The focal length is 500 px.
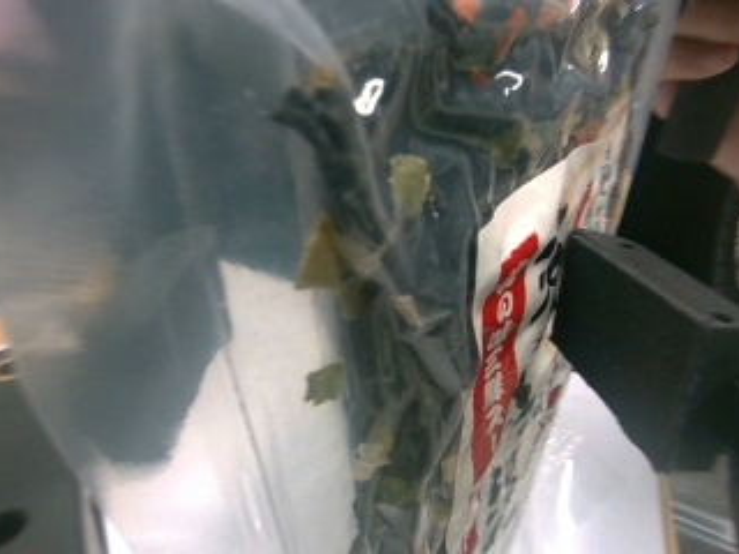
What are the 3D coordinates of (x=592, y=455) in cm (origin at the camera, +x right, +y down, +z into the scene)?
(16.6, 13.4, 37.8)

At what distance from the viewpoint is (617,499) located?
342 mm

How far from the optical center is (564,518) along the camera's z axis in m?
0.322

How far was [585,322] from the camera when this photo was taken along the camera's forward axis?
99 mm

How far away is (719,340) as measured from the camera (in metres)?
0.075

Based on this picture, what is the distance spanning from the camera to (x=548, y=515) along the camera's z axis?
1.063ft

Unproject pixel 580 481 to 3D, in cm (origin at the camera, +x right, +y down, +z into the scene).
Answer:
(14.8, 14.3, 35.4)

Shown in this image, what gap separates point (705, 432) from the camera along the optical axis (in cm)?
8.0

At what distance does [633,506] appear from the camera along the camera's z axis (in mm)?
338

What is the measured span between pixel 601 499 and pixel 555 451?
0.046 meters

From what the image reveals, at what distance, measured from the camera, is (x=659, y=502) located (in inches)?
13.48
